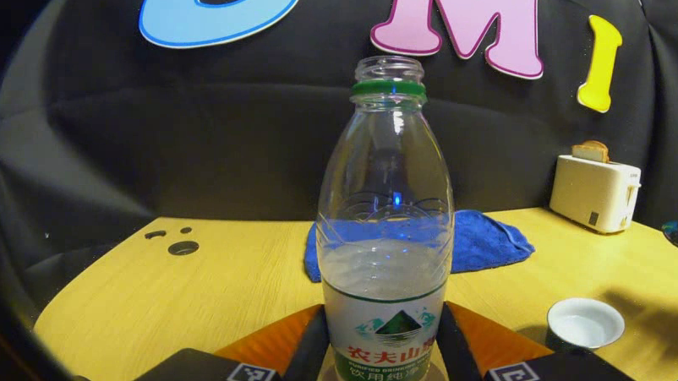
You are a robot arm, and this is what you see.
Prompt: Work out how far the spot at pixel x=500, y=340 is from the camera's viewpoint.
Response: Estimated at 8.5 centimeters.

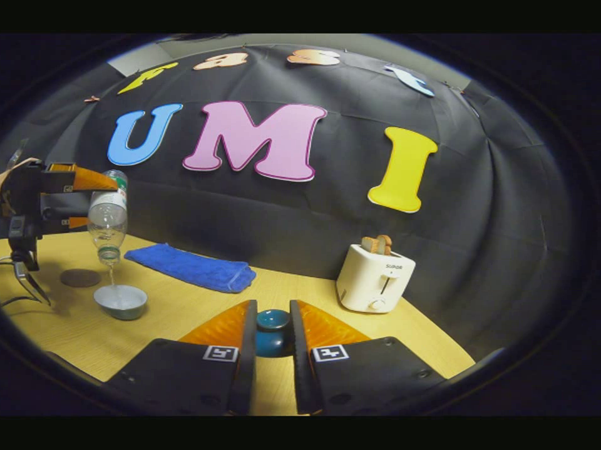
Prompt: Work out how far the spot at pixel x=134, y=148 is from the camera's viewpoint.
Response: Estimated at 39.8 centimeters.

